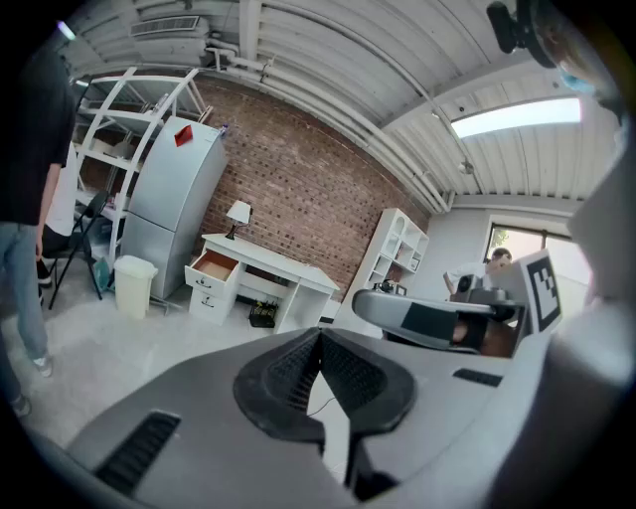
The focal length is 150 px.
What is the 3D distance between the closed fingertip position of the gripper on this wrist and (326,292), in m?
1.32

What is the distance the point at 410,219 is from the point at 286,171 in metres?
2.31

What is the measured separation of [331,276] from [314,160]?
161.0 centimetres

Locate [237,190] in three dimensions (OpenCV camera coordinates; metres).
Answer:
(-0.942, -0.722, 1.536)

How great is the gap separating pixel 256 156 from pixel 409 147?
7.442 ft

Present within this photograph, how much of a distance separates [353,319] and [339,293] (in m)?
0.46

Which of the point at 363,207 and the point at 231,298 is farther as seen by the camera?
the point at 363,207

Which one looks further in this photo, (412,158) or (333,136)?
(412,158)

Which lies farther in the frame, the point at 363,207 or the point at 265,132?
the point at 363,207

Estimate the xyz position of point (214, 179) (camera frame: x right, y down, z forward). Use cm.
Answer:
(-106.3, -74.8, 126.0)

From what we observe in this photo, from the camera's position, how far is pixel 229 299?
1.23 meters

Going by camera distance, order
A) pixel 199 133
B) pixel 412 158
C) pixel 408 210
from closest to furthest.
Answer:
1. pixel 199 133
2. pixel 412 158
3. pixel 408 210

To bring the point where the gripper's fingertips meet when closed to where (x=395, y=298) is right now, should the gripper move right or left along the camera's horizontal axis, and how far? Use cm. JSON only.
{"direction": "right", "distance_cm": 4.8}

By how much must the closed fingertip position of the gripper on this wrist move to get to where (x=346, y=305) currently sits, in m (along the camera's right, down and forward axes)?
(0.404, 0.743, 2.072)

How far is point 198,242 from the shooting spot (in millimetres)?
1479

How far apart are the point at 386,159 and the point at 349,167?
594 millimetres

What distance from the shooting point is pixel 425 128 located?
1491 mm

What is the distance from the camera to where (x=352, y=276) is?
90.25 inches

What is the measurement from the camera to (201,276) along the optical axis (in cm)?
87.7

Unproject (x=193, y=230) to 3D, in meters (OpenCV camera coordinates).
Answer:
(-1.280, -0.234, 1.267)

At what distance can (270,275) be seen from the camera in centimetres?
180.9

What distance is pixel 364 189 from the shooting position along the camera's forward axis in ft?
6.84

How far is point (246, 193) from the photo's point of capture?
158.3 cm

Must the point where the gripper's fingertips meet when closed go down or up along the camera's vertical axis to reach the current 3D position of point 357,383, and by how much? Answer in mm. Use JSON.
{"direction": "down", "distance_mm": 18}

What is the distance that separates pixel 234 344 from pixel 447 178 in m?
3.90

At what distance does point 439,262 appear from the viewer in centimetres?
216.8

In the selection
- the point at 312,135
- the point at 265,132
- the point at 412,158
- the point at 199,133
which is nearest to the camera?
the point at 199,133
